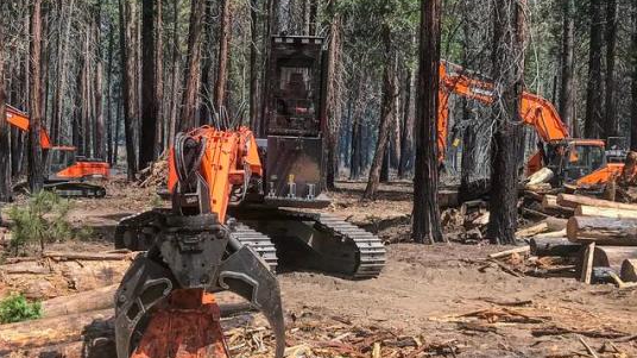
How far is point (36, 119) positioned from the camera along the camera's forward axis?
853 inches

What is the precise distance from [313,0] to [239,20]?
17.0ft

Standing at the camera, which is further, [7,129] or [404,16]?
[404,16]

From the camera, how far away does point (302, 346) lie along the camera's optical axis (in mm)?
6929

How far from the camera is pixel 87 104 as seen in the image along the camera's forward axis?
134ft

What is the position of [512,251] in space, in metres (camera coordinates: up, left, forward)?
(-1.13, -3.01, 12.75)

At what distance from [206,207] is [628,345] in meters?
4.12

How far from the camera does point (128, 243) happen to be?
435 inches

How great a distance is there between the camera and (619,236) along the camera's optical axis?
11.7 metres

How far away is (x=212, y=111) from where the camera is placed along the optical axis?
7.61 meters

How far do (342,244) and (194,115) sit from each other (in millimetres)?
13047

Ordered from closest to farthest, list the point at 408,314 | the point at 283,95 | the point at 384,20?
the point at 408,314
the point at 283,95
the point at 384,20

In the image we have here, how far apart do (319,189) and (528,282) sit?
3.28 metres

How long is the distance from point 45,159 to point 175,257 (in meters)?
20.0

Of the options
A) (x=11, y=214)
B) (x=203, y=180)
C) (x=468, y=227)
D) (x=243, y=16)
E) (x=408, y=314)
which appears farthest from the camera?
(x=243, y=16)

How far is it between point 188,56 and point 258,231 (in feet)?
42.5

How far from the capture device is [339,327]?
7.85 m

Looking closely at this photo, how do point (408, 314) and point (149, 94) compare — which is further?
point (149, 94)

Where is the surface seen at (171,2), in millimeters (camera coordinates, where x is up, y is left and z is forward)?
(8558, 7114, 37075)

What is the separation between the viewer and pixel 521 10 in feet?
45.4

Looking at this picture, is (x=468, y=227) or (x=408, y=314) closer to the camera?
(x=408, y=314)

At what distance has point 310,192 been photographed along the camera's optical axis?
1020 centimetres

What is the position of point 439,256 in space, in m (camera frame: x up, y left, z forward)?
(-1.22, -1.88, 12.75)
